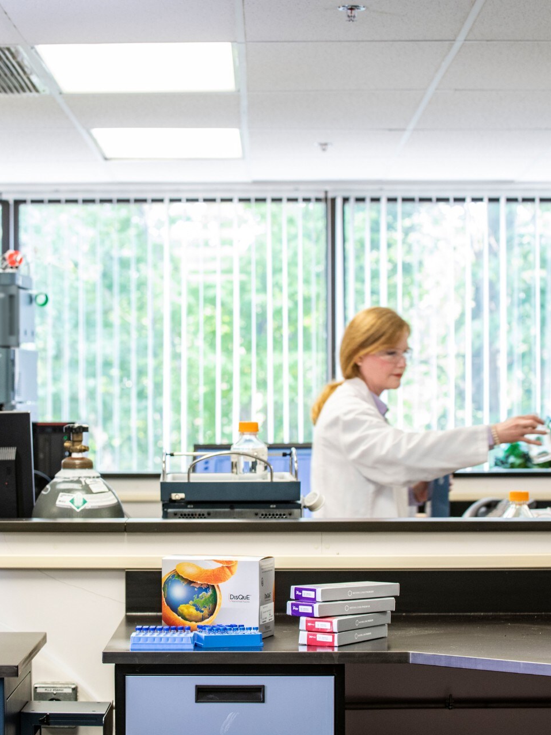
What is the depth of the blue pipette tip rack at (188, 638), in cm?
191.6
